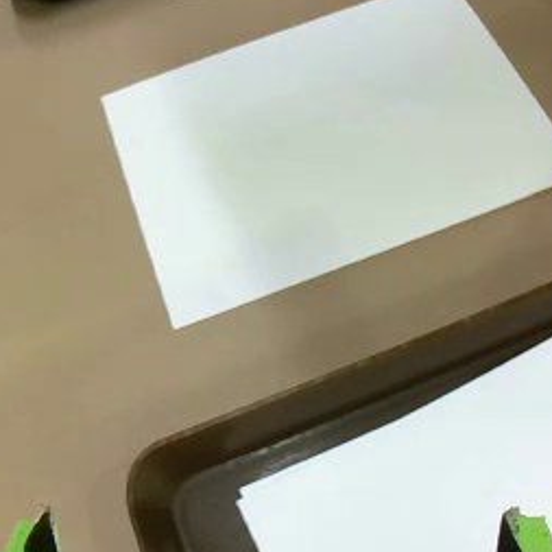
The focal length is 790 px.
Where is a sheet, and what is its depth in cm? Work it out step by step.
Pixel: (286, 158)
Edges: (138, 213), (514, 72)
Span in pixels = √((514 - 138)² + (213 - 72)²) = 402 px
True span ≈ 29.3 cm
Depth = focal length × true span / span in pixels = 790 × 29.3 / 402 = 57.6 cm
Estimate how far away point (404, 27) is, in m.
0.582
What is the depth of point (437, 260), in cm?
49.5
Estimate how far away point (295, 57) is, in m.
0.581
